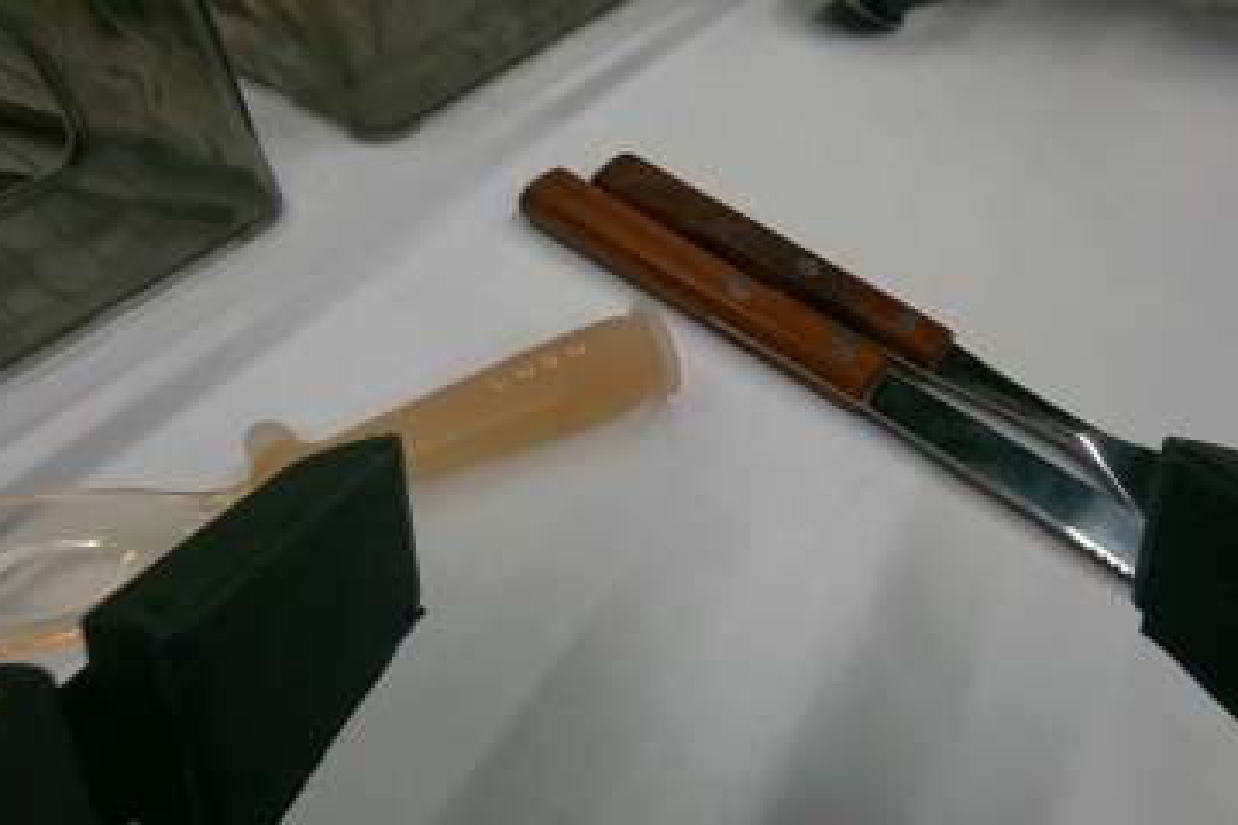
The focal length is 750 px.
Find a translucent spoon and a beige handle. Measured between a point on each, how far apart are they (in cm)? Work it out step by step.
Translucent spoon: at (67, 541), depth: about 12.7 cm
Beige handle: at (582, 376), depth: about 14.6 cm
Offset in the image plane: about 9.0 cm
Depth offset = 14.6 - 12.7 = 1.9 cm
Distance = sqrt(offset in the image plane^2 + depth offset^2) = sqrt(9.0^2 + 1.9^2) = 9.2 cm
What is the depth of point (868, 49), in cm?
26.9
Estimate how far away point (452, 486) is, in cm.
14.3
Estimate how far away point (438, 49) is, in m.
0.203
